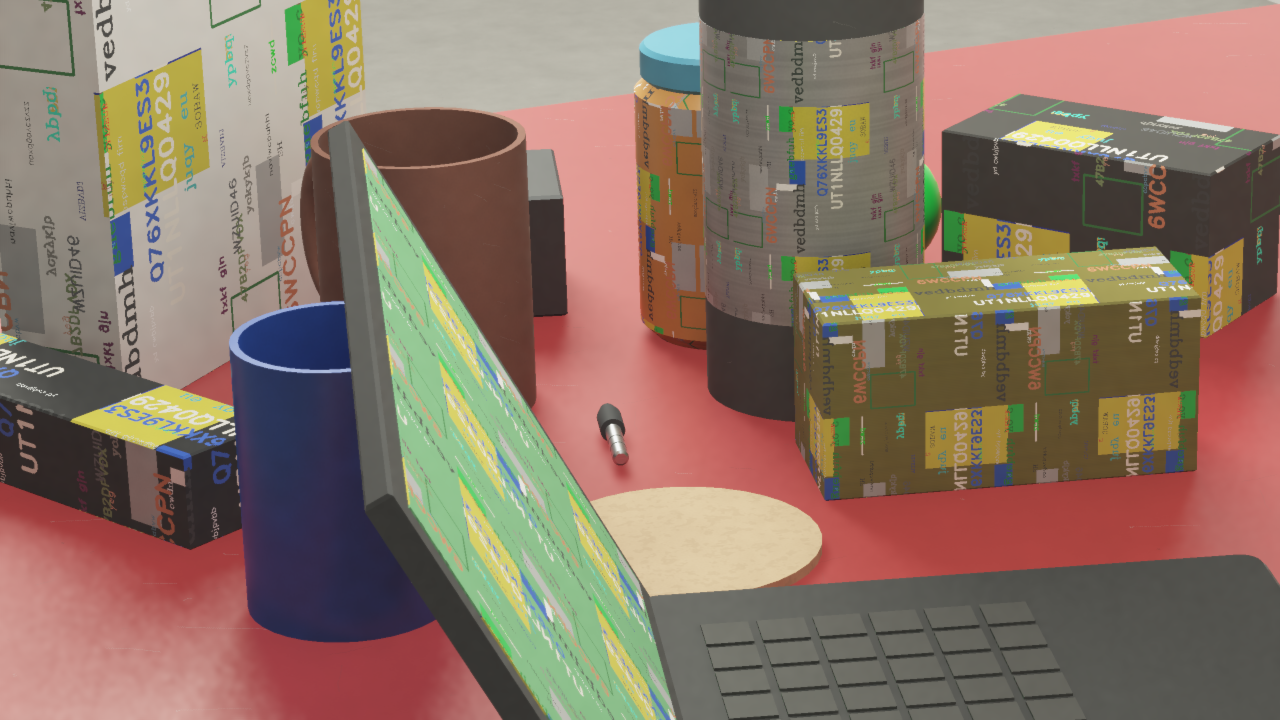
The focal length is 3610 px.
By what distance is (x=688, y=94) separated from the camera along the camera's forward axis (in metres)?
1.47

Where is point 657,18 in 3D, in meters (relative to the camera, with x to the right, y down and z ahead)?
(0.024, -0.470, 4.967)

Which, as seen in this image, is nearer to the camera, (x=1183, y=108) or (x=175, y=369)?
(x=175, y=369)

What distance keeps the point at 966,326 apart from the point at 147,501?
1.011 feet

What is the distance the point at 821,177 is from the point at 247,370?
0.896ft

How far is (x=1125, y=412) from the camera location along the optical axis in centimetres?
135.1

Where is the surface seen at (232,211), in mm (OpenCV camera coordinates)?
(-168, -61, 1494)

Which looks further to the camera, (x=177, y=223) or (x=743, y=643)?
(x=177, y=223)

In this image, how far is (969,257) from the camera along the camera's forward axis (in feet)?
5.11

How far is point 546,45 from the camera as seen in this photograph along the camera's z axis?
15.914ft

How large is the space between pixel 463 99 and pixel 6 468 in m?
3.26

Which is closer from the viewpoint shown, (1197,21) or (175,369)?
(175,369)

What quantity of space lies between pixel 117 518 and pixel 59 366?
8.6 centimetres

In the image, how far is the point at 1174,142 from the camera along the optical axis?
151.8 cm

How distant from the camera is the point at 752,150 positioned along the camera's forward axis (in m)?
1.39

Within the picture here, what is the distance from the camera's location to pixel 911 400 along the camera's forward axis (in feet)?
4.39

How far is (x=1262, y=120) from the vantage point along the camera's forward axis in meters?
1.79

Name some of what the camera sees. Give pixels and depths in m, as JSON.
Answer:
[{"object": "coaster", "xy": [710, 539], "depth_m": 1.305}, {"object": "plug", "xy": [613, 432], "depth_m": 1.397}]
